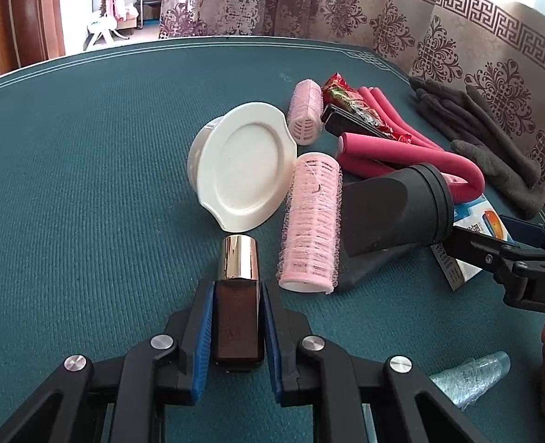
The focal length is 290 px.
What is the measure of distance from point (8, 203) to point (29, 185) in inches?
0.77

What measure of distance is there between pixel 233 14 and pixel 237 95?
0.808ft

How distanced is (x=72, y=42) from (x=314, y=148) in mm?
2818

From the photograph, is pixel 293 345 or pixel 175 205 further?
pixel 175 205

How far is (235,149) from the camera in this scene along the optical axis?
0.130 metres

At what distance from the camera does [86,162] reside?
15.8 cm

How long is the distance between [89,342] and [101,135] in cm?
15.0

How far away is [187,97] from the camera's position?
0.226 meters

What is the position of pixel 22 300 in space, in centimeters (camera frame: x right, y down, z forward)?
(-12.1, 4.1, 9.6)

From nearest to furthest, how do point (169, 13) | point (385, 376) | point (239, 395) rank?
point (385, 376)
point (239, 395)
point (169, 13)

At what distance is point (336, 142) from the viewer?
228 mm

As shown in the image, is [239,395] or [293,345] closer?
[293,345]

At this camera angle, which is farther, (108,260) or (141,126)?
(141,126)

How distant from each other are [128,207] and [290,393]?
129 mm

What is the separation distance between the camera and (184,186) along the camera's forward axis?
164 mm

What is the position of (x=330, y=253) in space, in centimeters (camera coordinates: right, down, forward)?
(2.6, 1.4, 12.9)

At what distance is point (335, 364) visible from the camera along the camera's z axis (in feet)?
0.231

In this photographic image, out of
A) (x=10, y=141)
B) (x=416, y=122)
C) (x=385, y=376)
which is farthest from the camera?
(x=416, y=122)

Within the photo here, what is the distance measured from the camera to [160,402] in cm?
5.8

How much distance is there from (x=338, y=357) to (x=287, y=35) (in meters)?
0.548

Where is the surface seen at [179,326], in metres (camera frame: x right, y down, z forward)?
(-0.030, 0.034, 0.085)

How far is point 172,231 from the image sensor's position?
14.4 cm

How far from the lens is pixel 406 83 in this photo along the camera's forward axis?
0.398m
